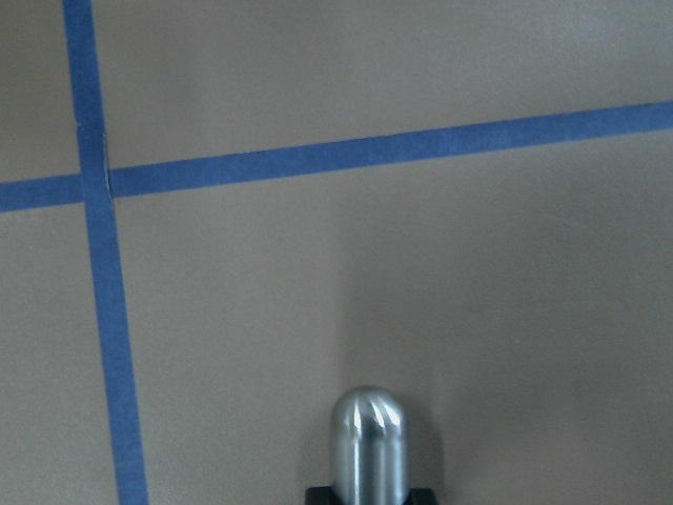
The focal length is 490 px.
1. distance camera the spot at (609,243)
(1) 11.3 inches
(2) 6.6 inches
2
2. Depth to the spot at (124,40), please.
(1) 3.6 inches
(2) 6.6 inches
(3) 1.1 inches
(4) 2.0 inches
2
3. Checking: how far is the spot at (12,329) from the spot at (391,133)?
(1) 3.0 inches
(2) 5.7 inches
2
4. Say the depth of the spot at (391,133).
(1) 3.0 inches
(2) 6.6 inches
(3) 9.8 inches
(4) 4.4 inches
2
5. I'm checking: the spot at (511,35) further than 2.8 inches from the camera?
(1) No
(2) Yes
2
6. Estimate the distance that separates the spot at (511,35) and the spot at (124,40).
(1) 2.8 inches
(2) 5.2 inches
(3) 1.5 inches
2
